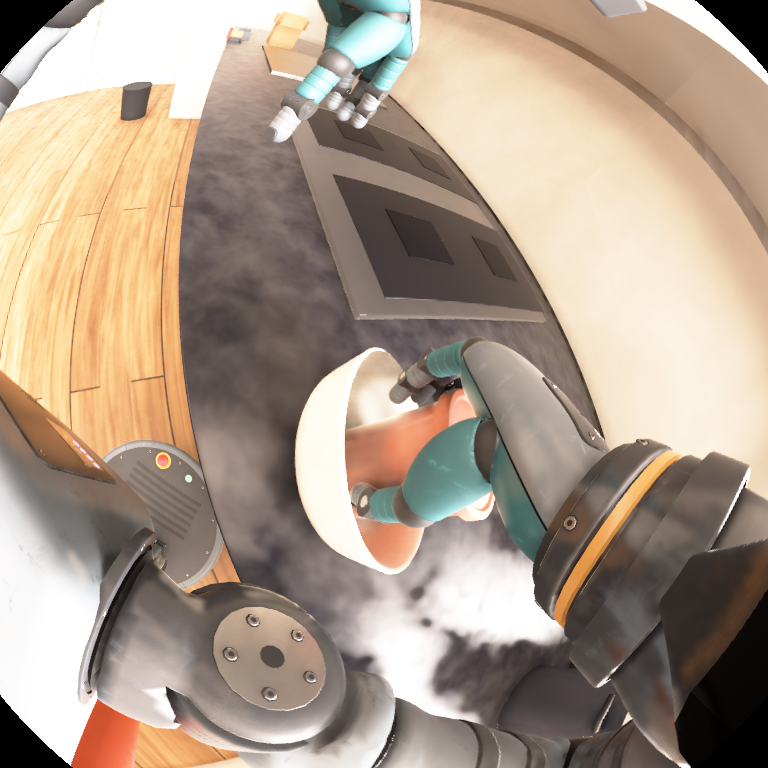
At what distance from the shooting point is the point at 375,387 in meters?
0.24

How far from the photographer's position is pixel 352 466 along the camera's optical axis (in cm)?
18.6

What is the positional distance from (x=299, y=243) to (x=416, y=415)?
0.24 metres

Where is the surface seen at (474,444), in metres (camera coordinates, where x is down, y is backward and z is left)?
(0.020, -0.095, -0.030)

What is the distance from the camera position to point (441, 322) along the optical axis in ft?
1.25

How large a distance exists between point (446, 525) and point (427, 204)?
0.52 meters

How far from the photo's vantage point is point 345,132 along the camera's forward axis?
454mm

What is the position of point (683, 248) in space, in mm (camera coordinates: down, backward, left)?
(-293, -359, -647)

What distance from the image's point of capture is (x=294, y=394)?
0.24 m

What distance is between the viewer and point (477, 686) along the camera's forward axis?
205mm

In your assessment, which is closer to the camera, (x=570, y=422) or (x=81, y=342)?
(x=570, y=422)

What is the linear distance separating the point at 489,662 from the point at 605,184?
0.94m

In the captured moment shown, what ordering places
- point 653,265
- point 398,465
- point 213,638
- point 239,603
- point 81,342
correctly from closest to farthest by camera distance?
point 213,638, point 239,603, point 398,465, point 653,265, point 81,342

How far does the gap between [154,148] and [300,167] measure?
6.811ft

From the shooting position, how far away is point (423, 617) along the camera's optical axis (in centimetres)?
21.7

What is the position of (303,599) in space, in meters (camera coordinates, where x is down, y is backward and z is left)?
(0.162, -0.177, 0.060)

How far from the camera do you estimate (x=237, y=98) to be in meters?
0.36

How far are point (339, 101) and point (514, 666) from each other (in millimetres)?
669

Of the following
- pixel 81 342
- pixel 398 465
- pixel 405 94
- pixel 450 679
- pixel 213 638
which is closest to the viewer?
pixel 213 638

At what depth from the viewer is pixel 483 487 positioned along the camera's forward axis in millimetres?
94

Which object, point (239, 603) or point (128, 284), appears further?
point (128, 284)

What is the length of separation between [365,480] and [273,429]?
0.289ft

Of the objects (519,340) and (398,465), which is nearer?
(398,465)
